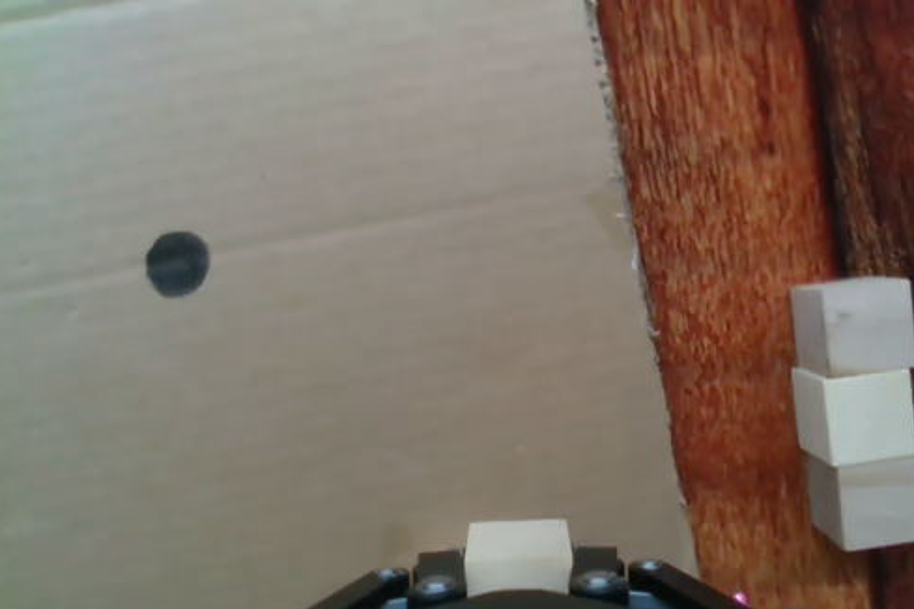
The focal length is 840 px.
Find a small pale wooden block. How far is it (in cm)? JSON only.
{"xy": [870, 507], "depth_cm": 28.9}
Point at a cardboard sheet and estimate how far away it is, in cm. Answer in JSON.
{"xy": [210, 449], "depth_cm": 29.7}
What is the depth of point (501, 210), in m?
0.295
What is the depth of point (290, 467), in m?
0.298
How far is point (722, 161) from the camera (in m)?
0.305
